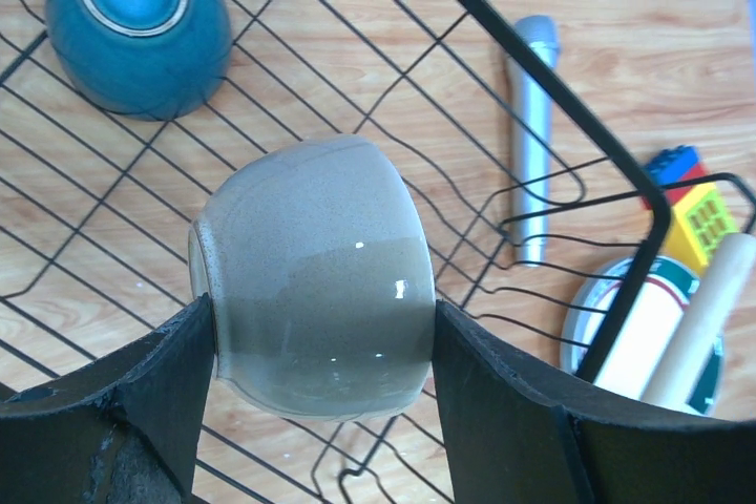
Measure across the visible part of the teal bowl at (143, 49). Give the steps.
Real span ≈ 10.8 cm
Opposite edges: (60, 60), (229, 60)
Apparent span = 229 - 60 = 169 px
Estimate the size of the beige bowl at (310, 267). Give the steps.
Real span ≈ 9.1 cm
Opposite edges: (290, 147), (335, 420)
Apparent span = √((335 - 290)² + (420 - 147)²) = 277 px
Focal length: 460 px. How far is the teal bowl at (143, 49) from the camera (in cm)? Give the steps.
Depth = focal length × real span / apparent span = 460 × 10.8 / 169 = 29.4 cm
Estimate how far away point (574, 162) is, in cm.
47.2
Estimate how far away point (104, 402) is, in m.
0.07
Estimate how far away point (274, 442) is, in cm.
37.4
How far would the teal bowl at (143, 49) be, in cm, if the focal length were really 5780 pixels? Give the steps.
Depth = focal length × real span / apparent span = 5780 × 10.8 / 169 = 369.4 cm
